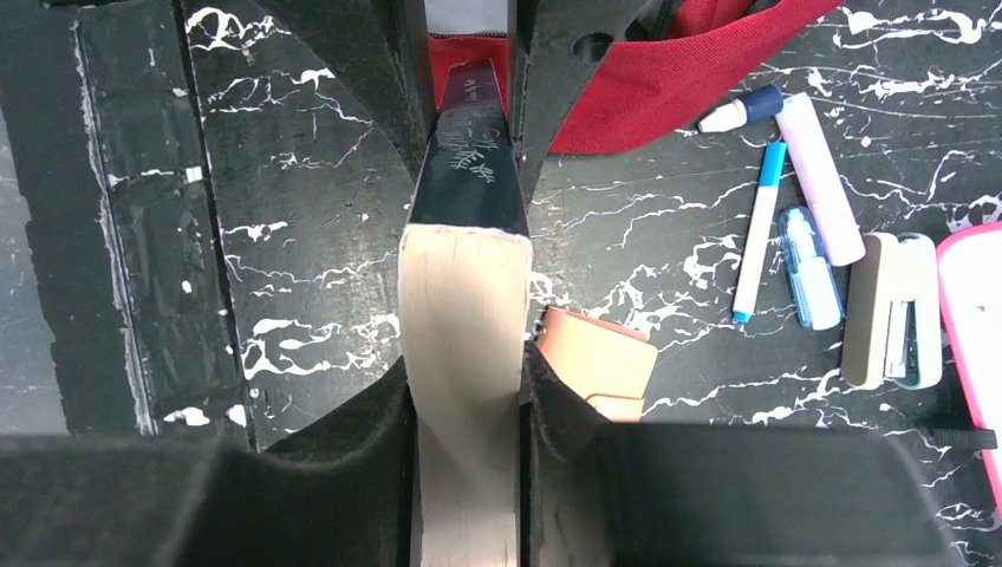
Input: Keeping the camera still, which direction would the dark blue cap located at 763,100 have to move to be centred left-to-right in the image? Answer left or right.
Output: Left.
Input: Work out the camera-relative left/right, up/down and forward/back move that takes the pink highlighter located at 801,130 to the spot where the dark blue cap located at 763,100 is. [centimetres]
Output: 2.9 cm to the left, 1.6 cm up, 0.8 cm back.
